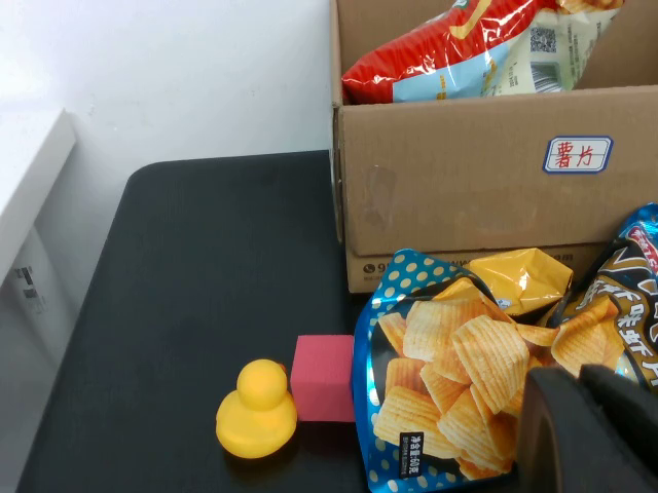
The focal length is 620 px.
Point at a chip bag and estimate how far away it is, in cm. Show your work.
Location: (487, 46)
Edges: (364, 55), (596, 40)
Apparent size = sqrt((596 - 364)**2 + (55 - 40)**2) = 232 px
Physical size ~ 18.8 cm
Depth = focal length * physical size / apparent size = 620 * 18.8 / 232 = 50.2 cm
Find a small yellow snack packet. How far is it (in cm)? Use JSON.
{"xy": [526, 279], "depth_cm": 41.4}
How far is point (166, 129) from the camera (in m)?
0.687
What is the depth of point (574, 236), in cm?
44.9
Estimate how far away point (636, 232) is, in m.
0.414
